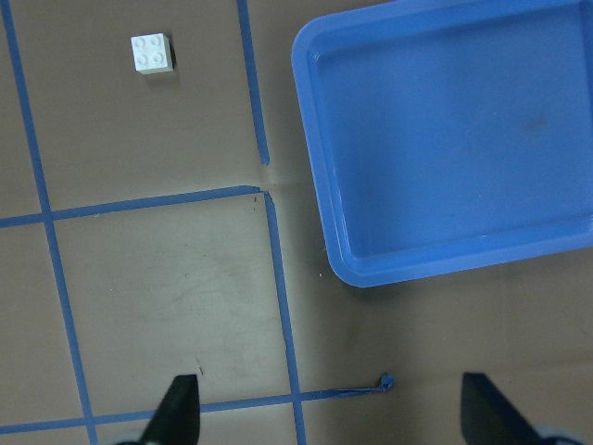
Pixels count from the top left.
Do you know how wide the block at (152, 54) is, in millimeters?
About 36 millimeters.
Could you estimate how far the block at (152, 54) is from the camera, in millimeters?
It's 421 millimeters away.
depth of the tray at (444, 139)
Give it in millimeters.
445 millimeters.
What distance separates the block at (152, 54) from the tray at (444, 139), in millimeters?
Straight line: 305 millimeters.
